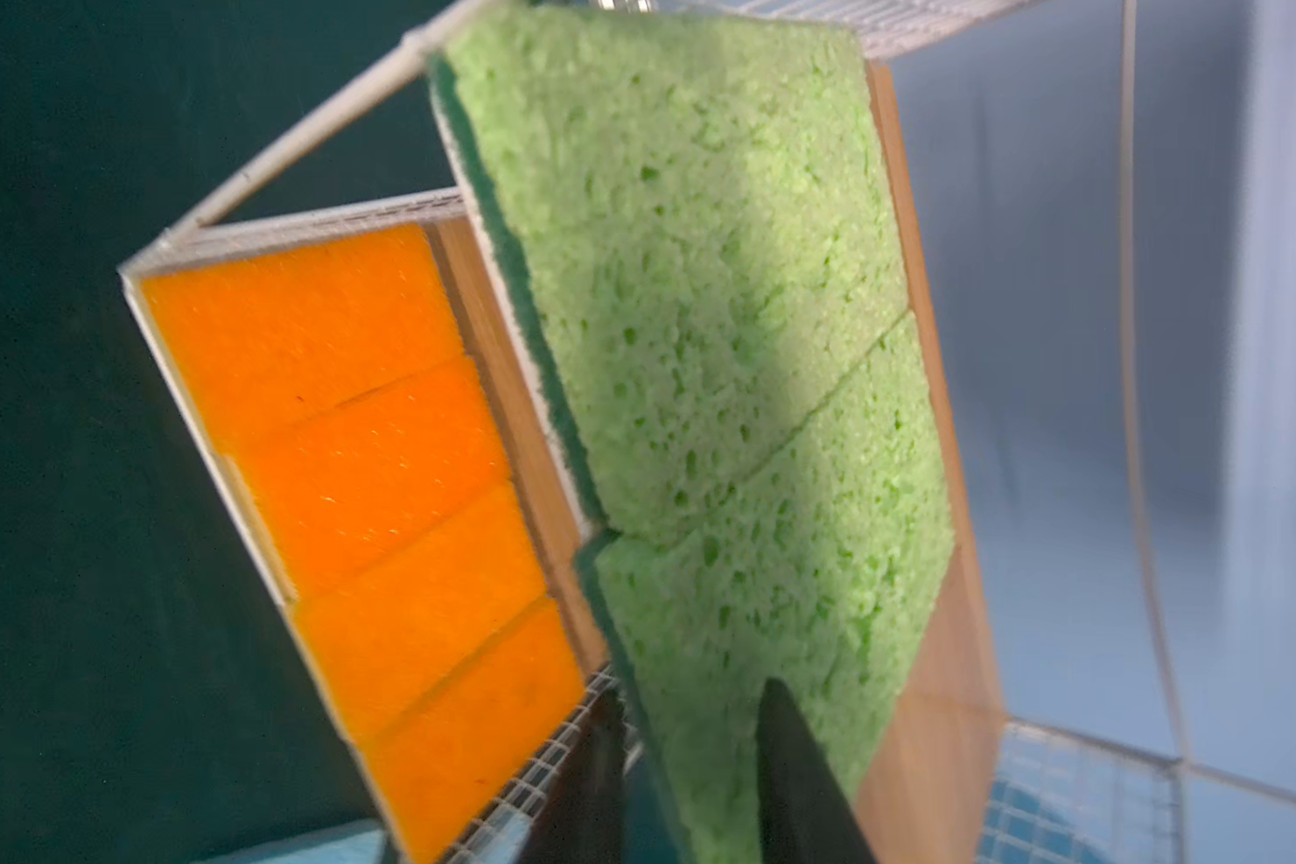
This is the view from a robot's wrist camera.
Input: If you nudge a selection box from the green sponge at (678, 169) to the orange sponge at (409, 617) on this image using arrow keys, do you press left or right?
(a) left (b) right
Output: a
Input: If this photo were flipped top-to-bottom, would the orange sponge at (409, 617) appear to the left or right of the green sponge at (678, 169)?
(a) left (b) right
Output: a
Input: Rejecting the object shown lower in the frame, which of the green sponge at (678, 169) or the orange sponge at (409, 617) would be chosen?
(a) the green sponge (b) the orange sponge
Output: a
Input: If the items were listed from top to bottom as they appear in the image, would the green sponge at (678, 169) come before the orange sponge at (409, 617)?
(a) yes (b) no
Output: a
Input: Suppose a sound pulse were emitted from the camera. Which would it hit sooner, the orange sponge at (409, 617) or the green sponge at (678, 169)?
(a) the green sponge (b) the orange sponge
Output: a
